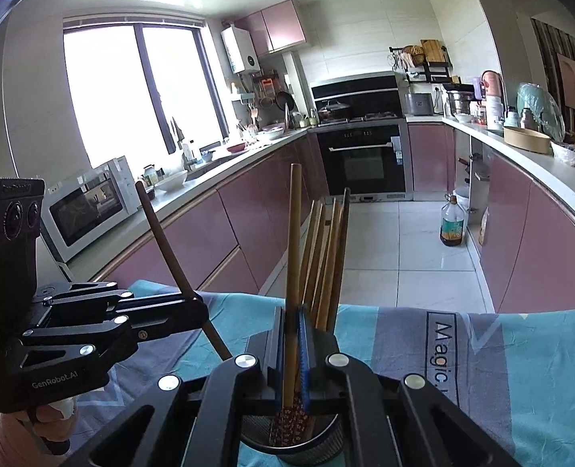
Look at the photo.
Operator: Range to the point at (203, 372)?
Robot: I'd estimate 27.4 centimeters.
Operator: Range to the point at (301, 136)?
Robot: I'd estimate 215.1 centimeters.
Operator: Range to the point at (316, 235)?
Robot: I'd estimate 16.6 centimeters.
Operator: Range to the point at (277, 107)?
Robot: I'd estimate 253.7 centimeters.
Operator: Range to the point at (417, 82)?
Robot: I'd estimate 196.0 centimeters.
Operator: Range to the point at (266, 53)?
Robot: I'd estimate 214.1 centimeters.
